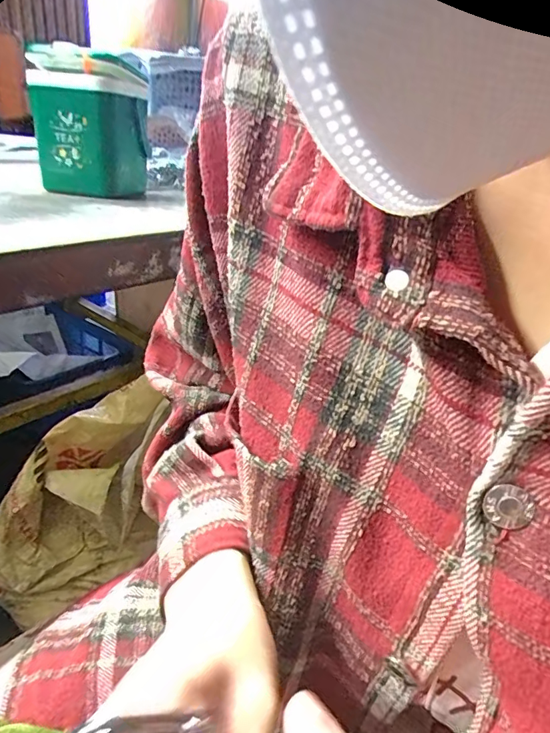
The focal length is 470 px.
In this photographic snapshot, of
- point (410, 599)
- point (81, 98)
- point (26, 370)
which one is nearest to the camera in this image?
point (410, 599)

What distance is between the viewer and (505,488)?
0.165 m

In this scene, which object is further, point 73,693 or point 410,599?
point 73,693

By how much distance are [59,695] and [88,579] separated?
2.285ft

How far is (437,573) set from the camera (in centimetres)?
19.4

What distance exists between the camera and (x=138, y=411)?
96.9cm

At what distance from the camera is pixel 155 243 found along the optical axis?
48.5 cm

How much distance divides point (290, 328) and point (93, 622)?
289 millimetres

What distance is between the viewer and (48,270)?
411 millimetres

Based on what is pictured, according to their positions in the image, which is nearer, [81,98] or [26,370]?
[81,98]

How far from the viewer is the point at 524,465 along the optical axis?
0.527ft

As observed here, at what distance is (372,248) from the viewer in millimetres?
175

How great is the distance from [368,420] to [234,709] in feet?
0.400

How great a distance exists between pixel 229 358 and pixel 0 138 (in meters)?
1.212

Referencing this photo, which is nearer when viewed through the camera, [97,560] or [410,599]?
[410,599]

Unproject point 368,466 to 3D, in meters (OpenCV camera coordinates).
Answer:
(0.042, 0.045, 0.214)

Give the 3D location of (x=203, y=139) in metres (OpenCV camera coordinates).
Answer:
(-0.040, -0.127, 0.266)

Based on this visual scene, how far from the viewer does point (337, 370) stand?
0.702ft

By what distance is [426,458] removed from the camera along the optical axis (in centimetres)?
19.4

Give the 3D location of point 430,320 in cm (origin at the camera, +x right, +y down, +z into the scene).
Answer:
(5.4, -1.6, 16.5)

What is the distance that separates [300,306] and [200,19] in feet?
3.624

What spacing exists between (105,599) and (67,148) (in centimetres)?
50.3

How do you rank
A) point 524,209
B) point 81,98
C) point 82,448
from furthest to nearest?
point 82,448, point 81,98, point 524,209
